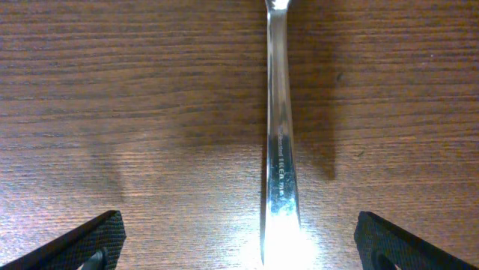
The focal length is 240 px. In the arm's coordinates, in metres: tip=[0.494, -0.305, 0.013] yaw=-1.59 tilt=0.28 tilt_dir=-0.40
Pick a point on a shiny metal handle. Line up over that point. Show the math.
Shiny metal handle: at (278, 150)
Where the gripper would land: (233, 203)
Gap right in the image ~ 0.020 m
Gap up in the image ~ 0.025 m
Image right, in the arm's axes = (cos(yaw), sin(yaw)) = (cos(-1.59), sin(-1.59)) = (-0.019, -1.000)
Image up, in the arm's axes = (-sin(yaw), cos(yaw)) = (1.000, -0.019)
Move = gap right * image right + gap up * image up = 0.020 * (-0.019, -1.000) + 0.025 * (1.000, -0.019) = (0.025, -0.020) m
New position = tip + move = (0.494, -0.305) + (0.025, -0.020) = (0.519, -0.325) m
Distance to move = sqrt(0.025**2 + (-0.020)**2) = 0.032 m
Lined up to begin with (within 0.02 m)? 0.032 >= 0.02, so no
